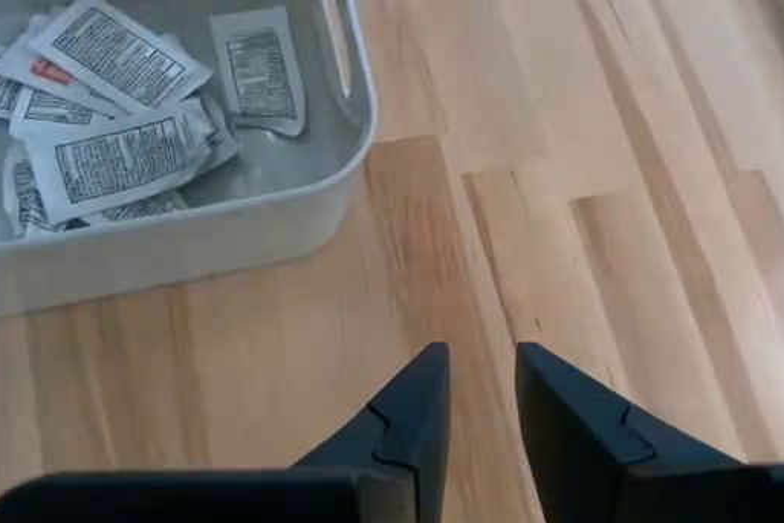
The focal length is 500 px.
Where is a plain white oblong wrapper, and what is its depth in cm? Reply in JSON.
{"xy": [74, 161], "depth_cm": 17.9}
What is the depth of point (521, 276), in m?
0.221
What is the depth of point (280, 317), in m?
0.196
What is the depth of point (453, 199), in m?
0.223
